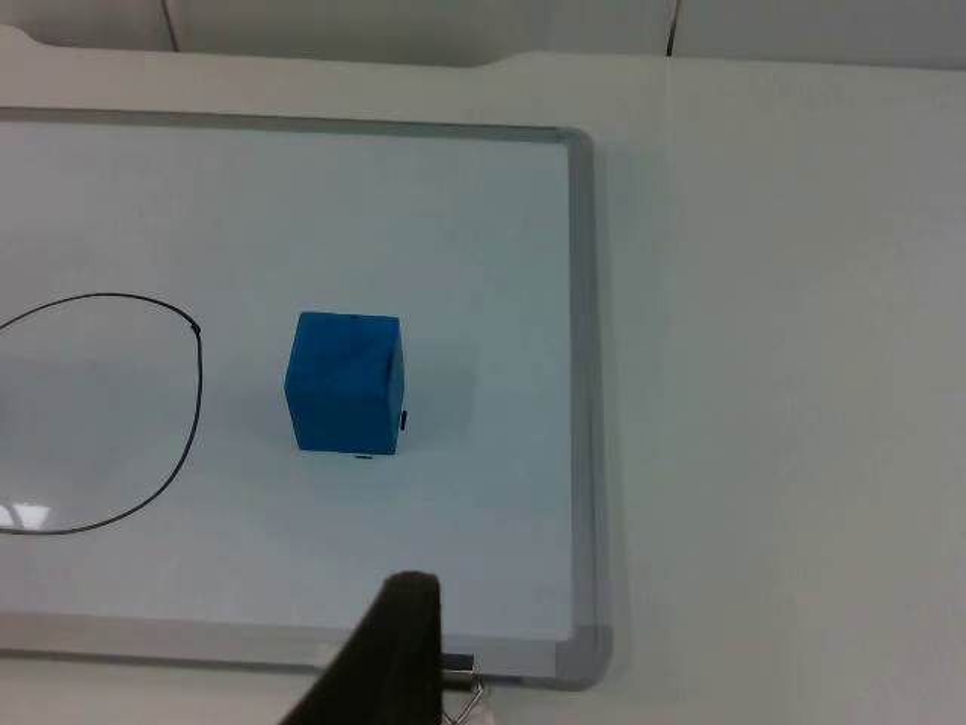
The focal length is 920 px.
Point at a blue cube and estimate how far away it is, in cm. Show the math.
Pixel: (346, 381)
Opposite edges: (344, 314), (344, 453)
Size in pixels = 453 - 314 = 139 px
Physical size: about 6.9 cm
Depth = focal length * physical size / size in pixels = 920 * 6.9 / 139 = 45.7 cm
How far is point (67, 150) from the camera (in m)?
0.622
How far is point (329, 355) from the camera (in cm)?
43.6
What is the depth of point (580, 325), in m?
0.522
